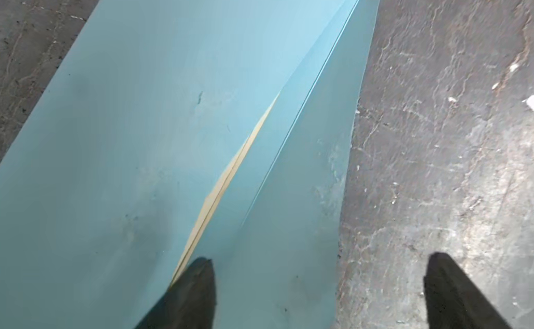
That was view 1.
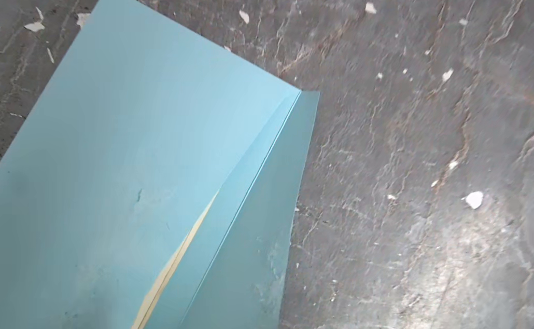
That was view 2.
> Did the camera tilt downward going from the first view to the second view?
no
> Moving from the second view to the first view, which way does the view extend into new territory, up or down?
down
